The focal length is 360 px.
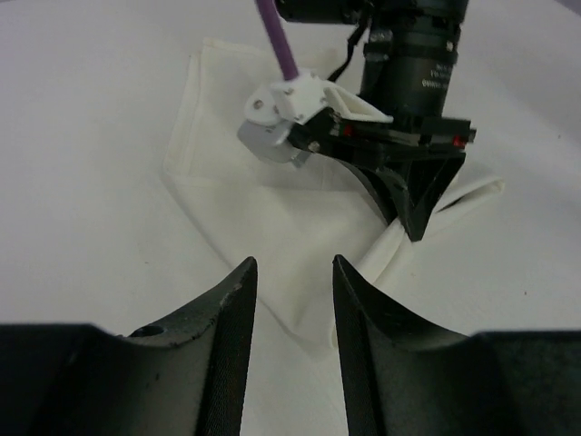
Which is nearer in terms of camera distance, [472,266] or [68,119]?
[472,266]

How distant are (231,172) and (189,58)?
6.78 inches

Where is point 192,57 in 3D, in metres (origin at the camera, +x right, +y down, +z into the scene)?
(-0.120, -0.188, 0.410)

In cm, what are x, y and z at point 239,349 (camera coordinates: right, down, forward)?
(-1.7, 3.8, 10.5)

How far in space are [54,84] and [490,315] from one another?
47.9 centimetres

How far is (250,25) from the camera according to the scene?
44.8 cm

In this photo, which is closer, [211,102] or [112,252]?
[112,252]

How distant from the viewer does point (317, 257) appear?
0.30 meters

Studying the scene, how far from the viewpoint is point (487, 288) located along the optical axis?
0.30 meters

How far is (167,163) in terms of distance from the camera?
33.5 cm

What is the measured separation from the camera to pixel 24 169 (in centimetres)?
31.9

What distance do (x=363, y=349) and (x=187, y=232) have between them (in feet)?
0.81

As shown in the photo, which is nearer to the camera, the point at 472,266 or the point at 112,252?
the point at 112,252

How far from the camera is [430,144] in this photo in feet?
0.76

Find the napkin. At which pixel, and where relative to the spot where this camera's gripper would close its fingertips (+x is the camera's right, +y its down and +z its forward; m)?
(245, 182), offset (-0.045, -0.054, 0.183)

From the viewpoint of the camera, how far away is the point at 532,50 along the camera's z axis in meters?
0.48

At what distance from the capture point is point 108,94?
37.2 cm

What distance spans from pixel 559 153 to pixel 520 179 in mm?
69
